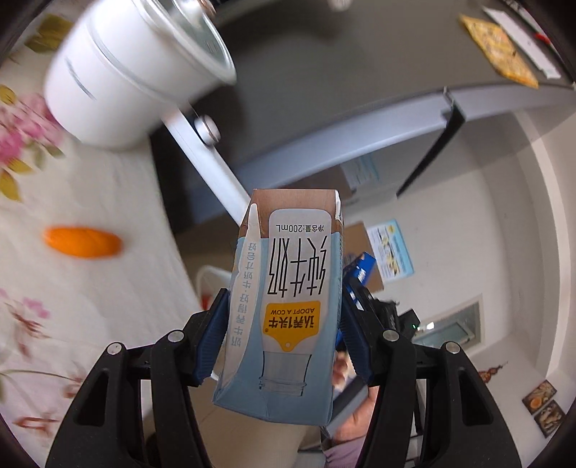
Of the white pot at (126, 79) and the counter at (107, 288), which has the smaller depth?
the white pot

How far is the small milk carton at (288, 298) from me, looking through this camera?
9.9 centimeters

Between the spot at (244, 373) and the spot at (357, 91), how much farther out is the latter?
23.9 centimeters

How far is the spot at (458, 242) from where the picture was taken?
211.8 centimeters

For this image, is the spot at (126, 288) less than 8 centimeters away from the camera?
no

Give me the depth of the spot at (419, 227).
229.3 centimeters

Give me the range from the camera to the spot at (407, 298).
233.8 centimeters

